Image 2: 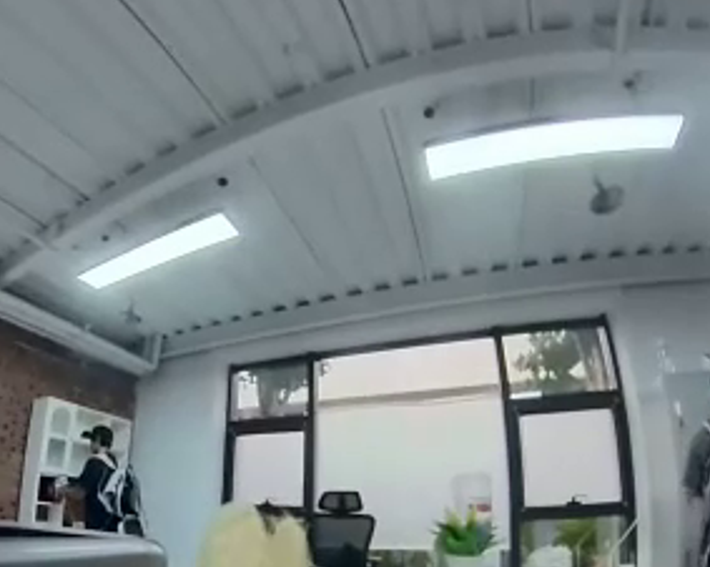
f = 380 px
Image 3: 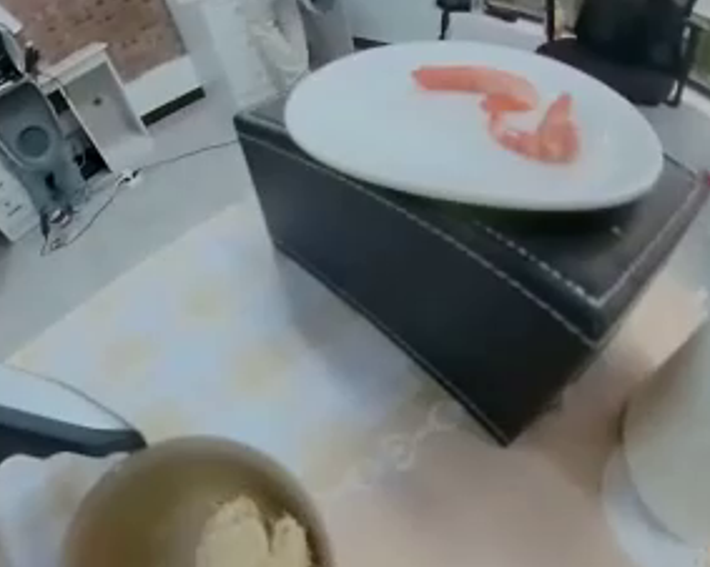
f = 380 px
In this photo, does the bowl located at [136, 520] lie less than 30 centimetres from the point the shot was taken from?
Yes
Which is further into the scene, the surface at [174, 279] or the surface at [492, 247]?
The surface at [174, 279]
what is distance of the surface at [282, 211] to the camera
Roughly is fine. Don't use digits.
Twenty-three centimetres
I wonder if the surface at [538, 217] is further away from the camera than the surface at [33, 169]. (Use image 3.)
No
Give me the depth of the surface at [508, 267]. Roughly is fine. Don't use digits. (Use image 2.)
Three hundred twenty-five centimetres
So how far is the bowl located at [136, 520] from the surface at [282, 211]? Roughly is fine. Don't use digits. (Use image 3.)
Nineteen centimetres
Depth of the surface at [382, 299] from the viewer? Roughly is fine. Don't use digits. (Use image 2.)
Three hundred thirty-seven centimetres
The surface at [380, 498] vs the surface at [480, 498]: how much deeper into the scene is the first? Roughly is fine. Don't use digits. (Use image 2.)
Sixty-five centimetres
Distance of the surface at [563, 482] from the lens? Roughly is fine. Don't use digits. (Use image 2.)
Two hundred sixty-two centimetres
